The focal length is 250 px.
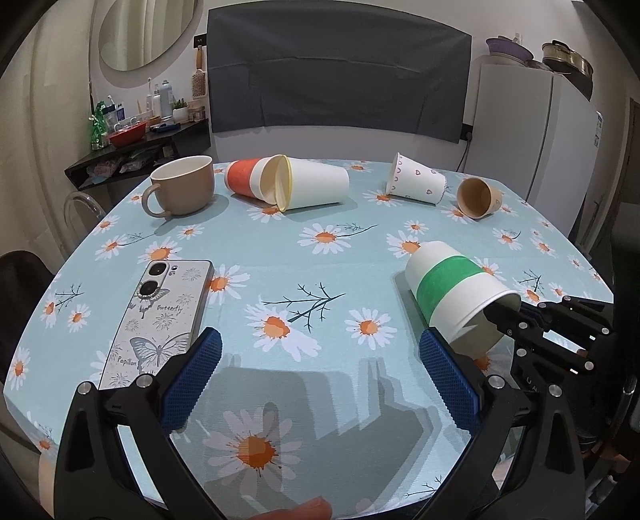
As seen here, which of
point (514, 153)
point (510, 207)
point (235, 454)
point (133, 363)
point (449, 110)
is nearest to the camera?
point (235, 454)

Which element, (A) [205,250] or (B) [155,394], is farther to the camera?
(A) [205,250]

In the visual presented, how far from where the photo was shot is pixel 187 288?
198mm

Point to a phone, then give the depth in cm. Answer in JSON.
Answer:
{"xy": [159, 320], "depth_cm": 16.7}

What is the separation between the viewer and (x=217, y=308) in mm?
197

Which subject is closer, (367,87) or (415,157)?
(367,87)

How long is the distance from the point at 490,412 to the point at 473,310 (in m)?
0.091

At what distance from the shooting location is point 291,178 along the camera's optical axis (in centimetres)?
28.6

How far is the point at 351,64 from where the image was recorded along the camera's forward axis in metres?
0.749

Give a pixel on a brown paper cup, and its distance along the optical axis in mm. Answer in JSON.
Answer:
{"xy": [478, 196], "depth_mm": 371}

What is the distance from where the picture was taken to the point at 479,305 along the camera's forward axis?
0.125m

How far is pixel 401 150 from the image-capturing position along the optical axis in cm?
100.8

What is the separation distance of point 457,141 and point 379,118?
425mm

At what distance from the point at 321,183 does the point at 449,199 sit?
0.851 ft

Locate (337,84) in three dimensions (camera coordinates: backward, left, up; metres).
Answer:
(-0.806, -0.071, 0.709)

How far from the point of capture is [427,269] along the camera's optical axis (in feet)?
0.585

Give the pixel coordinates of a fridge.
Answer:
[532, 132]

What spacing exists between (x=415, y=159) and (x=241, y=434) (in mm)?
1200

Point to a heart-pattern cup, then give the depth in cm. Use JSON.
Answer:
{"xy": [416, 180], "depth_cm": 34.8}

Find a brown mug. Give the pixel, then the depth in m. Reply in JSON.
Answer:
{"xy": [181, 184], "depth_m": 0.279}

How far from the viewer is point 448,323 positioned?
0.461 feet

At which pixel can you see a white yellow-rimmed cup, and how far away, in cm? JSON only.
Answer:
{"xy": [287, 180], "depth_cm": 29.2}

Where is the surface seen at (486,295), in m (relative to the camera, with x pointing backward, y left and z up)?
(-0.127, -0.104, -0.022)
